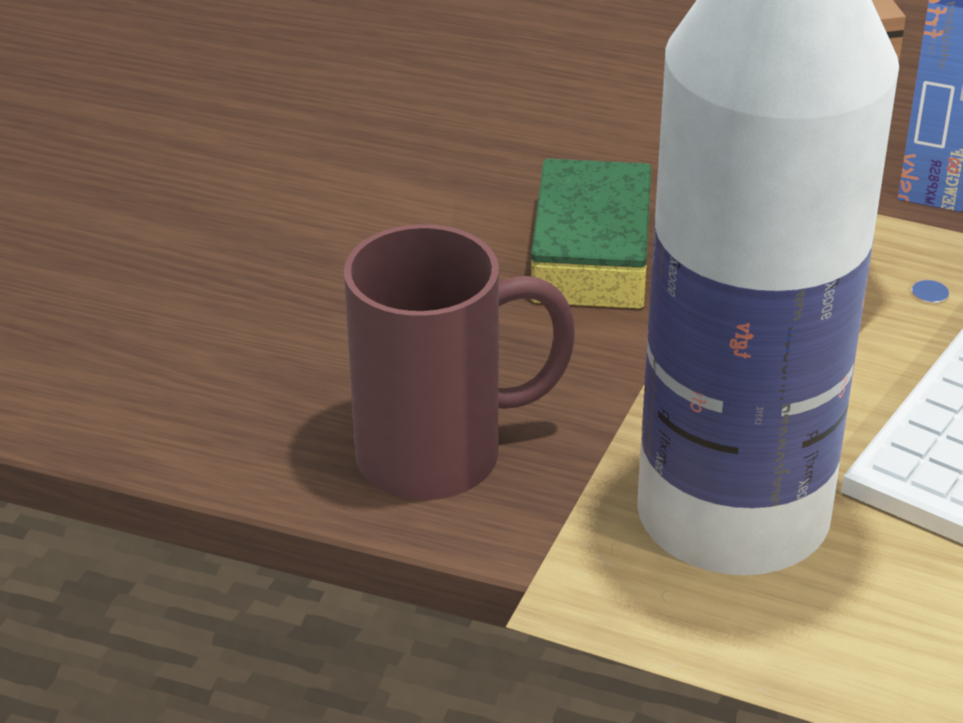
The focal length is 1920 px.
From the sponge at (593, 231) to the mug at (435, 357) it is 7.5 inches.
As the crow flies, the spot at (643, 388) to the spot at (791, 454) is 6.0 inches.
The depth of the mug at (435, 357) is 32.7 inches.
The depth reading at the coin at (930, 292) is 39.3 inches.
